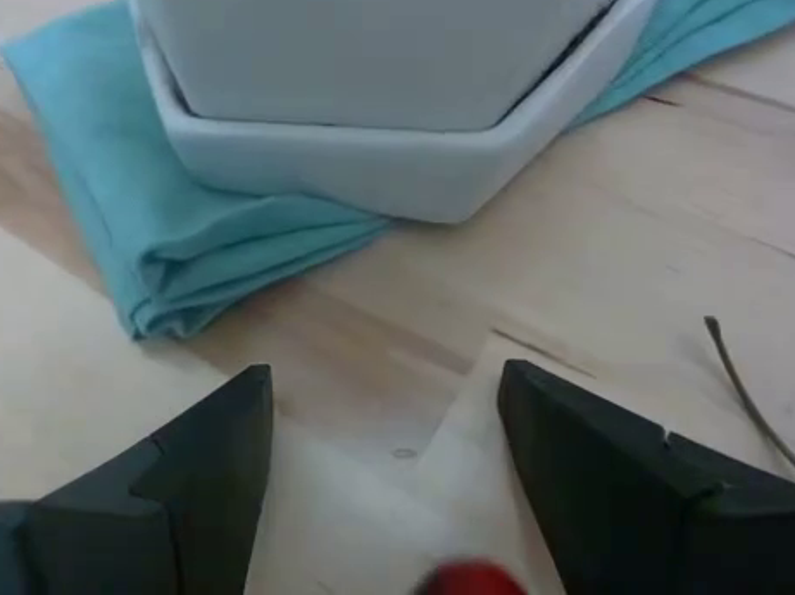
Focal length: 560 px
Input: Please say whether the white pot at x=387, y=78 appears left or right of the teal cloth at x=181, y=233 in the photo.
a. right b. left
Output: a
Input: Straight-line from the fingertips, is the thin stem at x=751, y=406 at most 30 mm away?
a. No b. Yes
Output: a
Input: To land on the thin stem at x=751, y=406, should the teal cloth at x=181, y=233 move up or down on screen?
a. down b. up
Output: a
Input: Compared to the white pot at x=387, y=78, is the teal cloth at x=181, y=233 down or up on screen?
a. down b. up
Output: a
